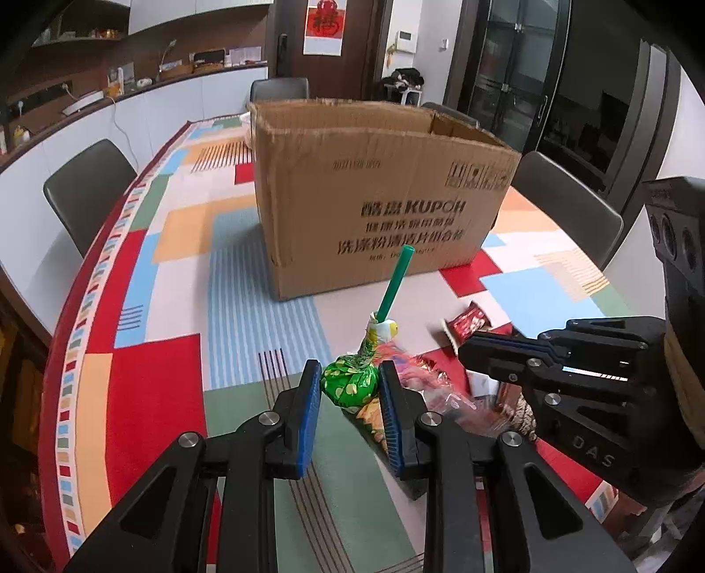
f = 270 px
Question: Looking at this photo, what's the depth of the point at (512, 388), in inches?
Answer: 6.8in

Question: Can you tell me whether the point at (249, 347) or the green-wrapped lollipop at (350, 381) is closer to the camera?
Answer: The green-wrapped lollipop at (350, 381)

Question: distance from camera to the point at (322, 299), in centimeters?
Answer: 25.1cm

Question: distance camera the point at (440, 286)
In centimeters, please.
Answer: 27.9cm

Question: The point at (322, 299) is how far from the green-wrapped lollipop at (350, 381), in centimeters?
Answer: 14.9cm

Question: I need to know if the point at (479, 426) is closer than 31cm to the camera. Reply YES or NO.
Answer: YES

